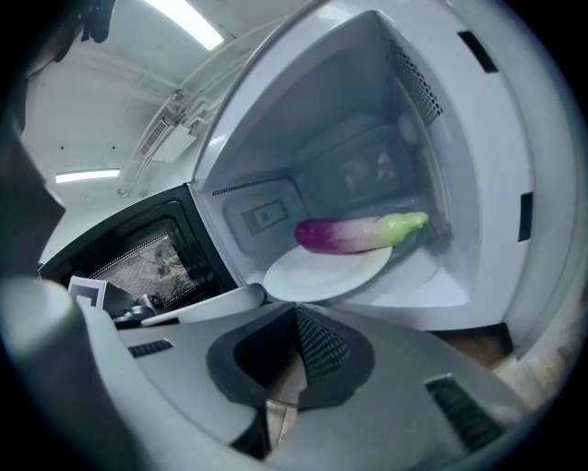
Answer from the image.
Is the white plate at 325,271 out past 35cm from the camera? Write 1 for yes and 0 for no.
0
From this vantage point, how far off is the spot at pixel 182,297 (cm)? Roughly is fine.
19
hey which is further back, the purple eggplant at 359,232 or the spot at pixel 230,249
spot at pixel 230,249
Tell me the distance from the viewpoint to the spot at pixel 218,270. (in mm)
220
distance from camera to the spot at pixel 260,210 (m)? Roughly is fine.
0.32
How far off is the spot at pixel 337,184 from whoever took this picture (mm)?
325
